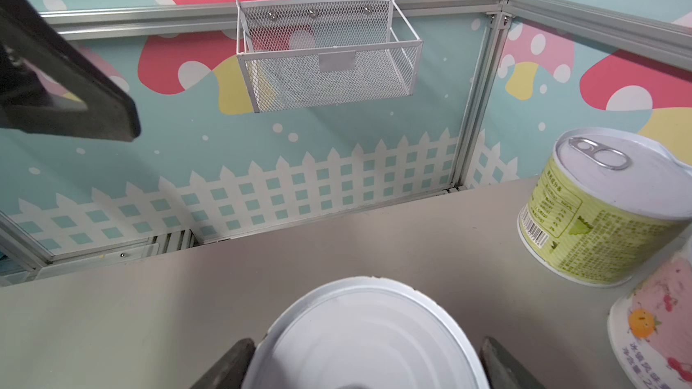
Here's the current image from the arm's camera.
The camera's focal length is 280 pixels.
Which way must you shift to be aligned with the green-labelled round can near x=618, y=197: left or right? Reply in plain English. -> With the gripper as reference, the green-labelled round can near x=618, y=197 sits to the right.
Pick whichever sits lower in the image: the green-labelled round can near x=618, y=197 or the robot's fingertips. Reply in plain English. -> The robot's fingertips are lower in the image.
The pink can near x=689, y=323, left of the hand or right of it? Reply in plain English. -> To center on the pink can near x=689, y=323, the arm must translate right.
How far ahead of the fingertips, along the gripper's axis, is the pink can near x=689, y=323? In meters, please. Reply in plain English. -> For the fingertips to be even with the pink can near x=689, y=323, the arm must advance 0.015 meters.
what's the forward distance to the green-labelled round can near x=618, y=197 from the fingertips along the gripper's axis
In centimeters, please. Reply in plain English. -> Moving straight along its axis, the tool tip reaches the level of the green-labelled round can near x=618, y=197 after 6.4 centimeters.
